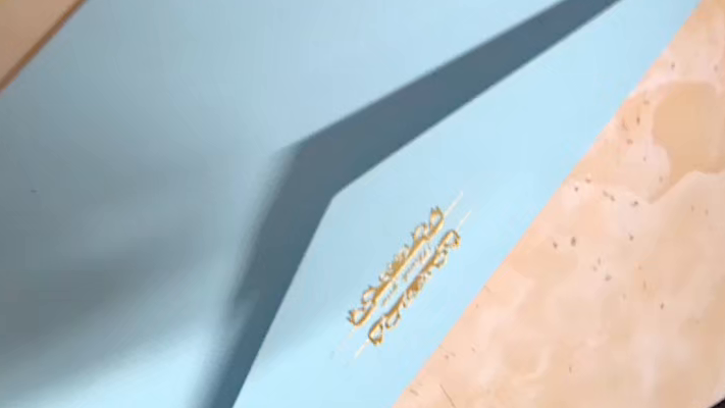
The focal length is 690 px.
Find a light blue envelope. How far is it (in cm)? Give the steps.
Position in the image: (377, 31)
Edge pixels: (55, 36), (416, 373)
Size in the image = sqrt((416 - 55)^2 + (373 - 36)^2) = 494 px
Actual size: about 11.0 cm
Distance = focal length * actual size / size in the image = 690 * 11.0 / 494 = 15.4 cm
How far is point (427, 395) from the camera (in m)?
0.169
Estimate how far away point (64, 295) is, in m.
0.132
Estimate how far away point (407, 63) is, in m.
0.153
